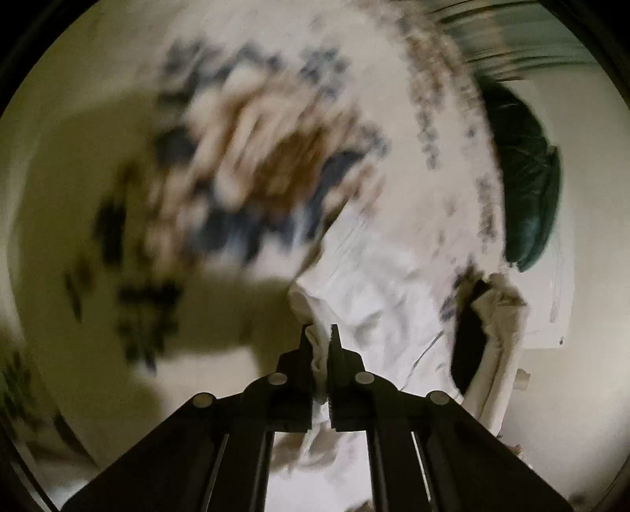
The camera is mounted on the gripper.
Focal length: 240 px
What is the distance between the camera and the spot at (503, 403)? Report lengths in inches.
about 11.1 inches
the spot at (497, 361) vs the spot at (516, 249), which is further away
the spot at (516, 249)
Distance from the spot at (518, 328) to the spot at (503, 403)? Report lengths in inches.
about 5.5 inches
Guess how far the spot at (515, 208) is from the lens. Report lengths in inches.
about 27.3 inches
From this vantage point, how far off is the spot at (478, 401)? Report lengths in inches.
about 12.5 inches
